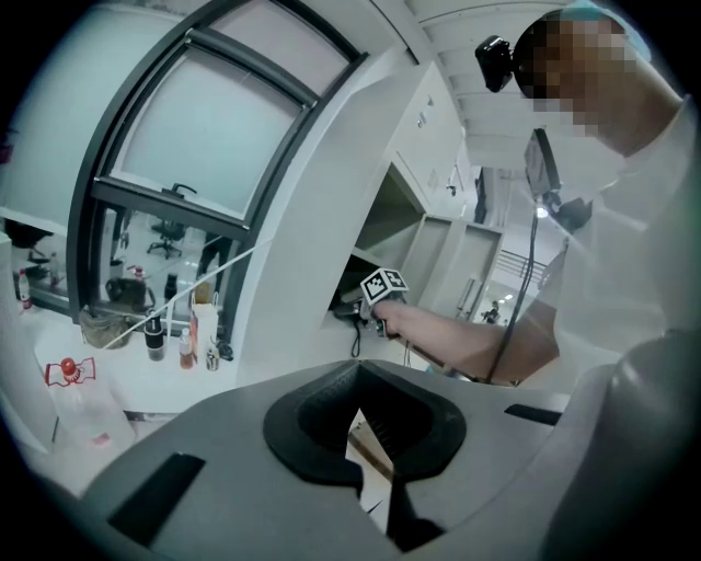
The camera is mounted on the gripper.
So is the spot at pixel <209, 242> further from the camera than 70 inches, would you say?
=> No.
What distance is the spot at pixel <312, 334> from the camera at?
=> Around 357 millimeters.
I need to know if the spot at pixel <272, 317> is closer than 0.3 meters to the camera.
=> No.
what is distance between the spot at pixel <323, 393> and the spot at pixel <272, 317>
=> It's about 468 millimeters.
